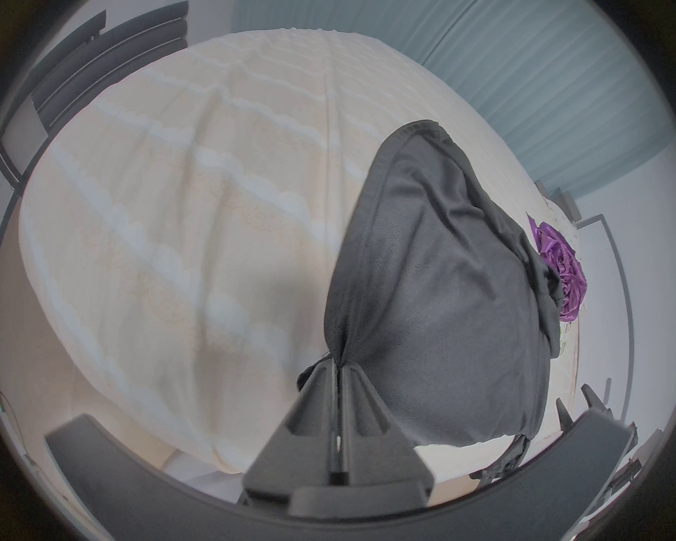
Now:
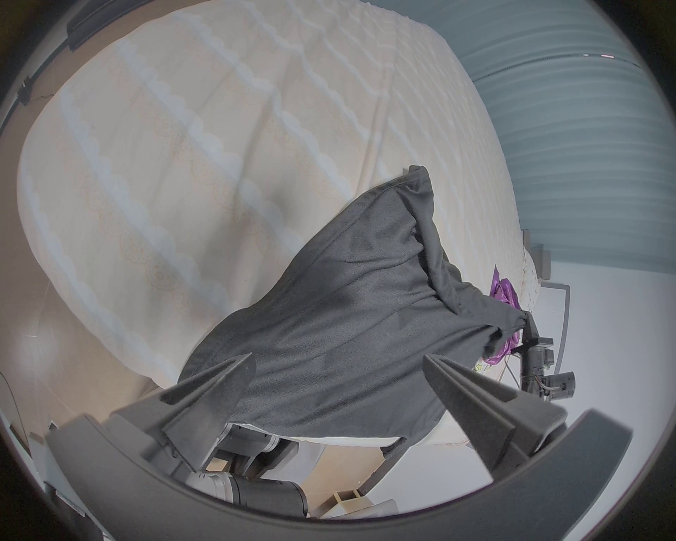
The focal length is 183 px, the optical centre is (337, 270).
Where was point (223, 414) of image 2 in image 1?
on the gripper
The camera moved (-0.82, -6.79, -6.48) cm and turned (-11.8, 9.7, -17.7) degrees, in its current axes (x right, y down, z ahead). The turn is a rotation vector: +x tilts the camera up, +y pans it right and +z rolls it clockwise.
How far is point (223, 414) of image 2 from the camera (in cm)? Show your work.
Match in image 1: it moves with the camera, so can't triangulate
Depth by eye ≈ 5.7 cm
